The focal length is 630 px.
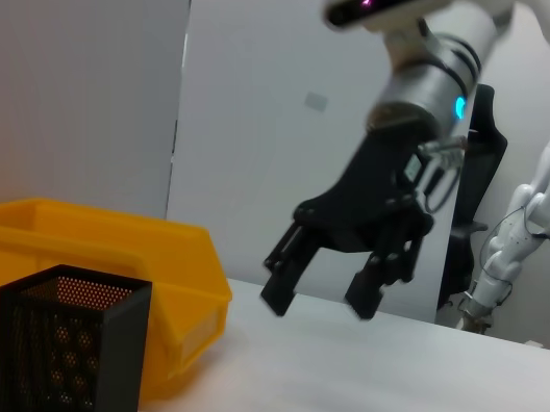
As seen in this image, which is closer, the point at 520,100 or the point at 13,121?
the point at 13,121

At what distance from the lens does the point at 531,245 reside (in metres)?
1.842

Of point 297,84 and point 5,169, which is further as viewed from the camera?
point 297,84

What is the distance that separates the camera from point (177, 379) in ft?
1.782

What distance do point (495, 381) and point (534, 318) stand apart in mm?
1966

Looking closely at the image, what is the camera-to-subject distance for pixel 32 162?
24.40 inches

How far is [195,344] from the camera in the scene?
0.523m

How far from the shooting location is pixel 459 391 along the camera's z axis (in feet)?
1.966

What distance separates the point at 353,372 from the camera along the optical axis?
0.608 m

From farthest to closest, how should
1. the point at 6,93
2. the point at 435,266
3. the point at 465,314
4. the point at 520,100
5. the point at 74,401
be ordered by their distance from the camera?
the point at 520,100 > the point at 465,314 > the point at 435,266 > the point at 6,93 > the point at 74,401

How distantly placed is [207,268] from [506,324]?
212.9cm

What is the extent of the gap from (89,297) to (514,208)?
194.1 centimetres

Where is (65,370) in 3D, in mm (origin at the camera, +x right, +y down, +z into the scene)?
(-125, 99, 381)

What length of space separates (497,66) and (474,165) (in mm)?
400

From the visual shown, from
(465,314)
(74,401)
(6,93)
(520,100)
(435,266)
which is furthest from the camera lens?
(520,100)

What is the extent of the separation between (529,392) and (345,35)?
48.1cm

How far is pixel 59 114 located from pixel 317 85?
1.143 ft

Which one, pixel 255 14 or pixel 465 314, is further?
pixel 465 314

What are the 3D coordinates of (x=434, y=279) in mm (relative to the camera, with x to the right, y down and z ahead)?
(212, 98, 848)

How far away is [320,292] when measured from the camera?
88.1 cm

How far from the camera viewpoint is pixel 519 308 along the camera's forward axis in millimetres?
2442

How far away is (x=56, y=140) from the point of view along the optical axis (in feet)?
2.131

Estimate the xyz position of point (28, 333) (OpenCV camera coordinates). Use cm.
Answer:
(-14.8, 7.7, 38.2)
